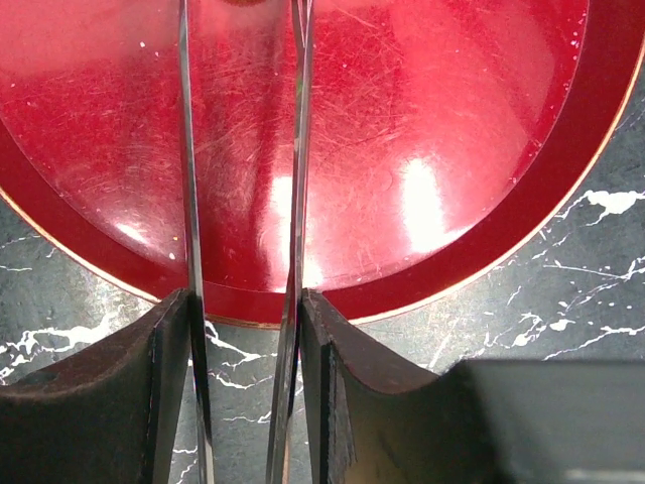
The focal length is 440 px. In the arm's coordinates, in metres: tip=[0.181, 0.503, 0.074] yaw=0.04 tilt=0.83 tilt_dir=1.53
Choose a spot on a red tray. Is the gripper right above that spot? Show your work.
Red tray: at (472, 91)
Spot straight below the gripper: (237, 281)
Offset right in the picture ≈ 0.110 m
Offset up in the picture ≈ 0.087 m
Picture right, in the arm's axes = (cos(yaw), sin(yaw)) = (cos(0.04), sin(0.04)) = (0.999, 0.040)
Picture up, in the arm's axes = (-sin(yaw), cos(yaw)) = (-0.040, 0.999)
Move = offset right × picture right + offset up × picture up = 0.110 × (0.999, 0.040) + 0.087 × (-0.040, 0.999) = (0.106, 0.091) m
New position = tip + move = (0.181, 0.503) + (0.106, 0.091) = (0.287, 0.594) m
Length of the move = √(0.106² + 0.091²) = 0.140 m
Lined up (within 0.02 m)? 0.140 ≥ 0.02, so no
